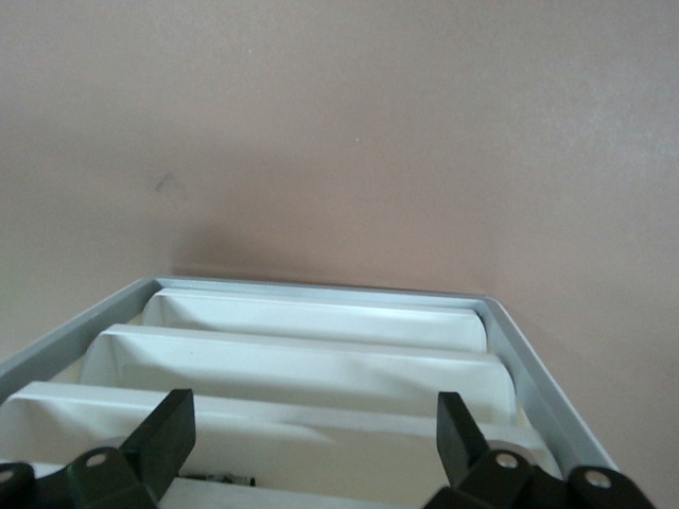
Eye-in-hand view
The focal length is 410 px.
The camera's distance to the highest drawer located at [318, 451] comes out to 186 mm.
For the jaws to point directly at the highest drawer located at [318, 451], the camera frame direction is down.
